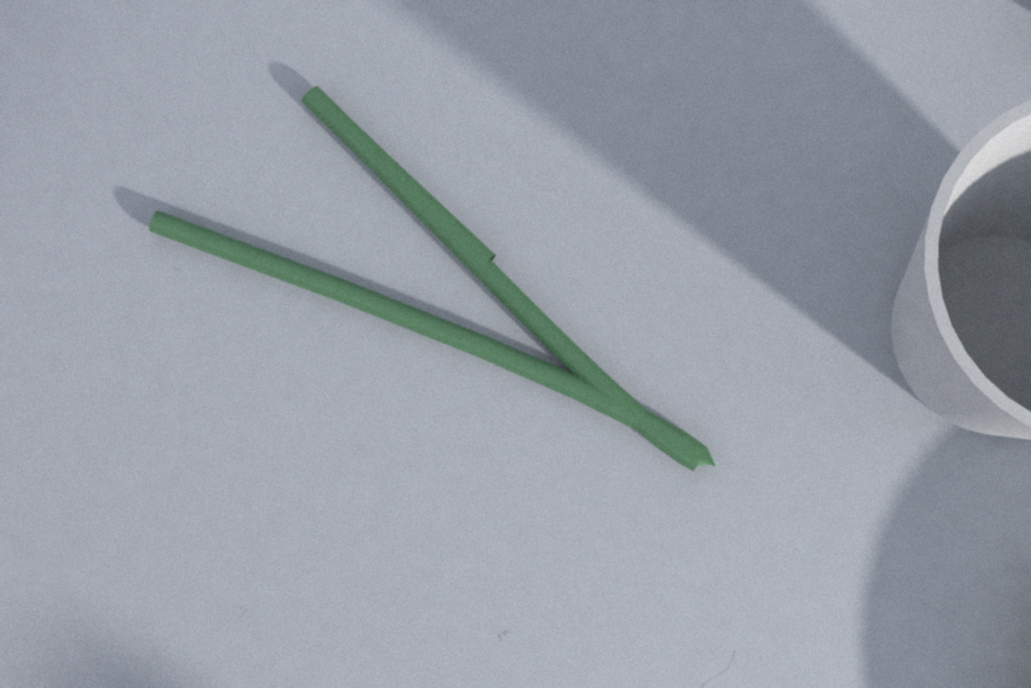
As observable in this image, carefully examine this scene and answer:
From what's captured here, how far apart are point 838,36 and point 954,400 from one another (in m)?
0.120

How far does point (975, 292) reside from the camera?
463 mm

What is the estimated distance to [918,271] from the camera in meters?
0.390

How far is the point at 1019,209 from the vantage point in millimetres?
447

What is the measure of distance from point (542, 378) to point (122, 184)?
13.0 centimetres

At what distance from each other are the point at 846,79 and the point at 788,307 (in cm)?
6.8

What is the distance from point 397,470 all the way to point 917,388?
142 millimetres

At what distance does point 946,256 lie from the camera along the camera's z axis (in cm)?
46.5

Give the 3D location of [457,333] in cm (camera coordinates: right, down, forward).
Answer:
(-1.6, -0.3, 45.9)

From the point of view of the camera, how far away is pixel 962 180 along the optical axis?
1.295 feet

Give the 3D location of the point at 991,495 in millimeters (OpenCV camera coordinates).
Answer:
(129, 41, 459)

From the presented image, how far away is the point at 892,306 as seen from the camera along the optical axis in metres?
0.467

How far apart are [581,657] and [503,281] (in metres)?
0.103

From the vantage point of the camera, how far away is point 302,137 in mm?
474

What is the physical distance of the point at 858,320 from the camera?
46.6cm

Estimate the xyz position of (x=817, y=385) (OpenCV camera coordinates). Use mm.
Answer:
(83, 11, 463)

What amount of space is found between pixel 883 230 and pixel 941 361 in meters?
0.087

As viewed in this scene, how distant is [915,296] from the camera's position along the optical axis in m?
0.399
